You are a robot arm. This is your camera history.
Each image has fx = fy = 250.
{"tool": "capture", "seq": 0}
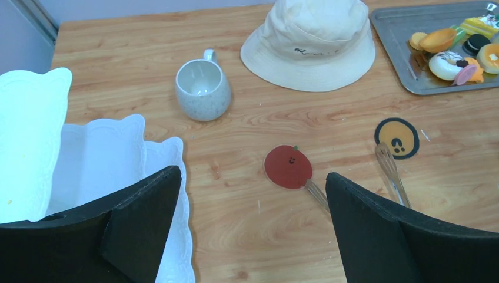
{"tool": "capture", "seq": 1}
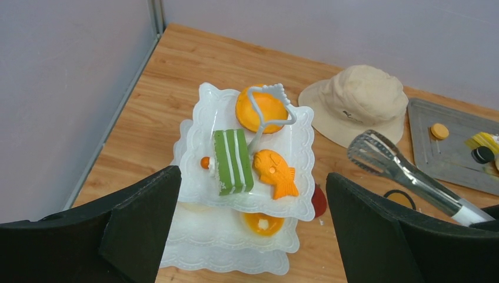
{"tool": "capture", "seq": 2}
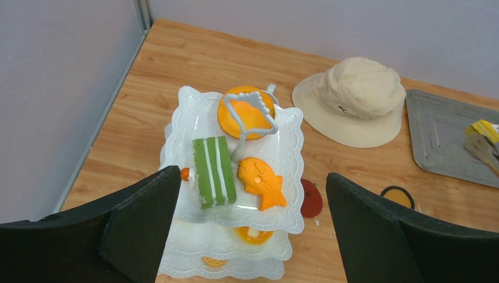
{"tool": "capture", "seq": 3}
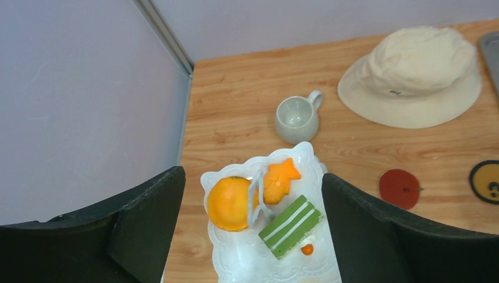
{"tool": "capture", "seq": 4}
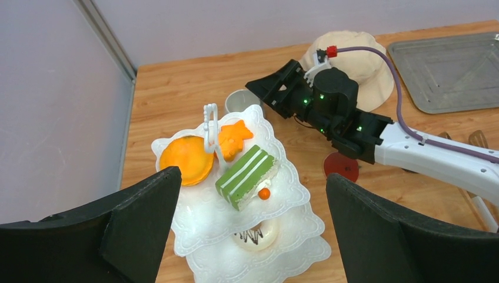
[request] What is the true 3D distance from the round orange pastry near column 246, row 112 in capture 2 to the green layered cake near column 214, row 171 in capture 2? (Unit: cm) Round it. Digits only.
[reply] 7
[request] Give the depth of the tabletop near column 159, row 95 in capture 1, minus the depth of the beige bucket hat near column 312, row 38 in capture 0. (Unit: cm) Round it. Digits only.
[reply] 16
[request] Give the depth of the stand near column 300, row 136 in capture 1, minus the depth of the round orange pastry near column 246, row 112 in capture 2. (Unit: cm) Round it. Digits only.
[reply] 4
